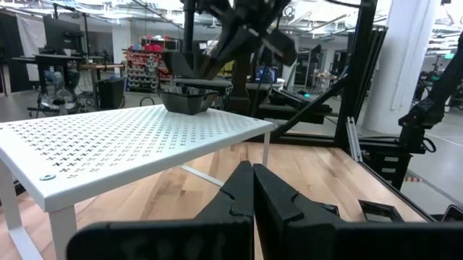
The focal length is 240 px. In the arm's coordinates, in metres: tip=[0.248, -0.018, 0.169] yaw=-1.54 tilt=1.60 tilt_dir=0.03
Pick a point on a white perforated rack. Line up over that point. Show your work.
White perforated rack: at (74, 155)
Spot straight below the gripper: (245, 257)
Gap right in the picture ≈ -0.157 m
Gap up in the picture ≈ 0.103 m
Picture right, in the arm's axes = (cos(yaw), sin(yaw)) = (cos(-1.54), sin(-1.54)) = (0.031, -1.000)
Picture up, in the arm's axes = (-sin(yaw), cos(yaw)) = (1.000, 0.031)
Move = gap right · picture right + gap up · picture up = -0.157 · (0.031, -1.000) + 0.103 · (1.000, 0.031) = (0.098, 0.160) m
Goal = tip + move = (0.248, -0.018) + (0.098, 0.160) = (0.346, 0.142) m
Distance to move = √(0.098² + 0.160²) = 0.188 m
Already lined up (within 0.02 m)? 0.188 ≥ 0.02, so no
